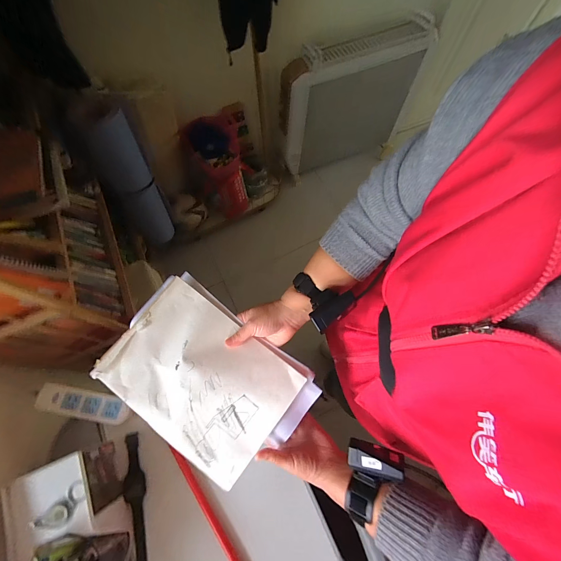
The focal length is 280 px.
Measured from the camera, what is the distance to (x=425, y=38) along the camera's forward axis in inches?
46.73

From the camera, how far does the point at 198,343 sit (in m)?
0.43

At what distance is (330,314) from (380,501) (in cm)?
23.8

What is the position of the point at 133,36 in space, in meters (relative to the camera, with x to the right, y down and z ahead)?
(-0.535, -0.887, 1.009)

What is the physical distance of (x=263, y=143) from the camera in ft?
4.66

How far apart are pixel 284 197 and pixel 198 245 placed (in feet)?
1.86

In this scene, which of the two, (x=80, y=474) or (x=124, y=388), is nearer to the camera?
(x=124, y=388)

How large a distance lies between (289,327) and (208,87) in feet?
3.95

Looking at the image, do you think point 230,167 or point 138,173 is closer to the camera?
point 138,173

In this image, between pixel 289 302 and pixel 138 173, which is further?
pixel 138 173

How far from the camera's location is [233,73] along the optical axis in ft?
3.56

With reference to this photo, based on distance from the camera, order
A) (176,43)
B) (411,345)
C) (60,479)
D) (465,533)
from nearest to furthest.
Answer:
1. (411,345)
2. (465,533)
3. (60,479)
4. (176,43)

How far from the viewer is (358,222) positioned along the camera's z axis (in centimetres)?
38.6

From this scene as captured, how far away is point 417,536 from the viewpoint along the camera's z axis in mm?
307

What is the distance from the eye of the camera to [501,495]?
0.19m

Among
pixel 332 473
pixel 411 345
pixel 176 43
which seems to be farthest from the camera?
pixel 176 43

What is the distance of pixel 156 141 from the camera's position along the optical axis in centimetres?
108.1

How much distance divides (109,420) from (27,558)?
21.1 cm

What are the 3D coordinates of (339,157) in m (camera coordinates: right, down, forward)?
(0.352, -0.737, 1.655)

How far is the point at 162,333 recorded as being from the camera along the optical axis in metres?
0.43

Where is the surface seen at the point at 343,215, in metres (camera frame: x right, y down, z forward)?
(0.093, -0.095, 0.405)

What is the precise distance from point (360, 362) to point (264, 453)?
191mm

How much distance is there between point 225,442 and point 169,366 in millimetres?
137
